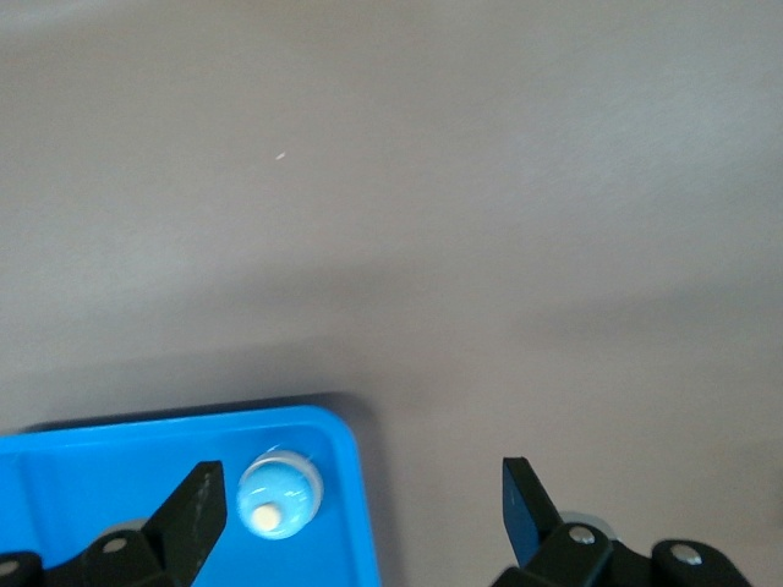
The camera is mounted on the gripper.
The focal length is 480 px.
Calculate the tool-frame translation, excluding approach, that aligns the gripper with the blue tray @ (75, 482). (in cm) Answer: The gripper should go 26.0cm to the left and 12.7cm down.
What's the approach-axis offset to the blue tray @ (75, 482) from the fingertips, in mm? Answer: About 226mm along the axis.
